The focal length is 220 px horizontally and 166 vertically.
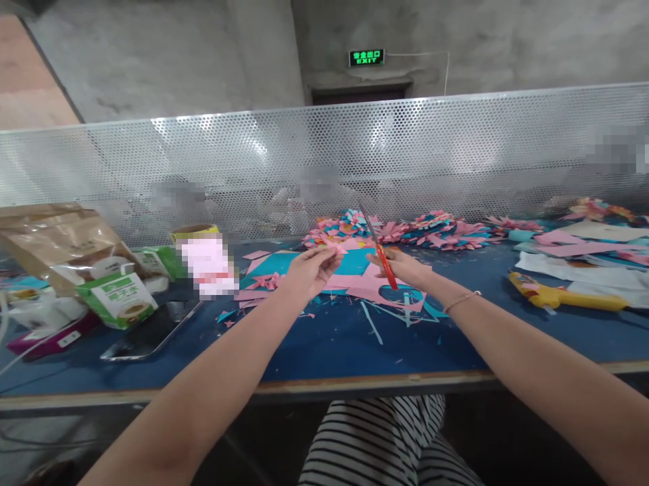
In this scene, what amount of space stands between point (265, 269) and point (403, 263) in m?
0.346

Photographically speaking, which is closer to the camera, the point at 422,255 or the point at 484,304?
the point at 484,304

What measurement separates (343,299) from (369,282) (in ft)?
0.246

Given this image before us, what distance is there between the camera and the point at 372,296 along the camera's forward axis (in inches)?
15.32

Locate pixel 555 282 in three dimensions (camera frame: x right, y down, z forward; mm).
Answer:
(425, 96, 400)

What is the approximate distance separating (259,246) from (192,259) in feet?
0.947

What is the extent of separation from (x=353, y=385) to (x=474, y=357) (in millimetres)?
149

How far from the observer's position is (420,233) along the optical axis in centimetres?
64.6

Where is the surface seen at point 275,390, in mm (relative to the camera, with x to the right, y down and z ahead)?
(-55, 221, 243)

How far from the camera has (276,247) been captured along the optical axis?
70.9 centimetres

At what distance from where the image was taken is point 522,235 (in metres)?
0.594

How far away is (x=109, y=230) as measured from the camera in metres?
0.475

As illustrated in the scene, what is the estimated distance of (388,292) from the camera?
15.58 inches

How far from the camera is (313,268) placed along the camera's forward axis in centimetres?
31.5

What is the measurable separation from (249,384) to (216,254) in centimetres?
32.4

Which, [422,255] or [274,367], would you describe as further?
[422,255]

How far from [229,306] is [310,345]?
0.608 feet

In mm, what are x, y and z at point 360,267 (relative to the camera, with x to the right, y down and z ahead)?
(83, 76, 503)

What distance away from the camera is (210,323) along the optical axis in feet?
1.149

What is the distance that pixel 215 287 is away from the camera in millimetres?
454
